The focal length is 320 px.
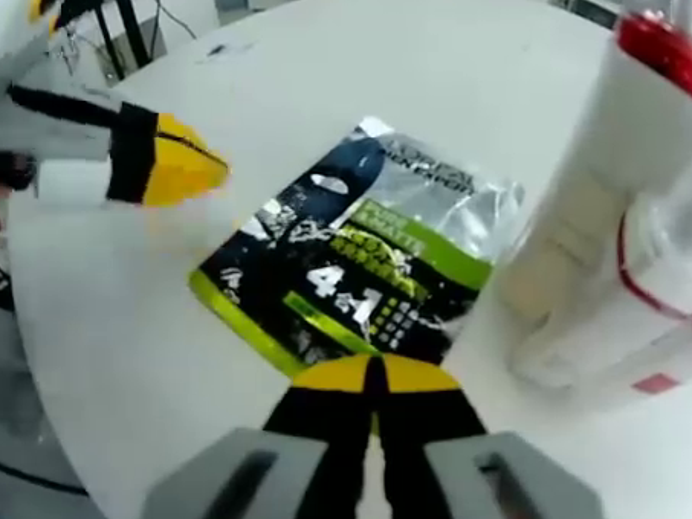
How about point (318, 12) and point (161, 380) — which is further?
point (318, 12)

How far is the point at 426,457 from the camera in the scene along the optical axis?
5.9 cm

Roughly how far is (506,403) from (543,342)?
0.136ft

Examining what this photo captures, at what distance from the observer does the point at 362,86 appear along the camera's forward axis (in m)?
0.250

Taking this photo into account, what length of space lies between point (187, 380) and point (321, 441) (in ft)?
0.310

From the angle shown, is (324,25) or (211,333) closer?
(211,333)

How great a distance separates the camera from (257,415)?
0.122 m

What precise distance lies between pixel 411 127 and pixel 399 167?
4.7 cm

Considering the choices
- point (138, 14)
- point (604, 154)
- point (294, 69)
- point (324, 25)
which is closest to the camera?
point (604, 154)

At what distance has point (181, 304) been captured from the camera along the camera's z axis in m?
0.150

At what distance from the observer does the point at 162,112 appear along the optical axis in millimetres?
256

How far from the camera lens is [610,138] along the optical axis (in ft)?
0.176

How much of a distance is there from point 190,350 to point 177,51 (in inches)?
18.00

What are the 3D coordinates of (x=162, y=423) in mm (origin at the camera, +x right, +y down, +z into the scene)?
(-86, 80, 118)

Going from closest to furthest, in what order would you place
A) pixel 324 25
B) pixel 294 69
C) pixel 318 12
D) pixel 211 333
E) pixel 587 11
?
pixel 211 333 < pixel 294 69 < pixel 324 25 < pixel 318 12 < pixel 587 11

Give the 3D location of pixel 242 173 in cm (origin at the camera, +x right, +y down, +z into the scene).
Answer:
(-6.9, -5.5, 19.8)

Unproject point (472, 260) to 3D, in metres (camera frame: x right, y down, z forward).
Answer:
(0.063, 0.001, 0.152)

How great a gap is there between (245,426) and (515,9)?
0.794 meters

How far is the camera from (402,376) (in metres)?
0.099

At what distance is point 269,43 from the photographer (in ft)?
1.076

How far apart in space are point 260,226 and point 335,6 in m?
0.481

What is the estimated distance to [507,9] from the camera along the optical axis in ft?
1.463

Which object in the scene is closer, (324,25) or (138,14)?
(324,25)
